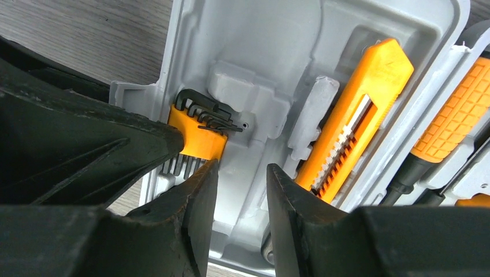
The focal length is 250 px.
range to the ribbed orange handle at [465, 108] from gripper tips	0.11 m
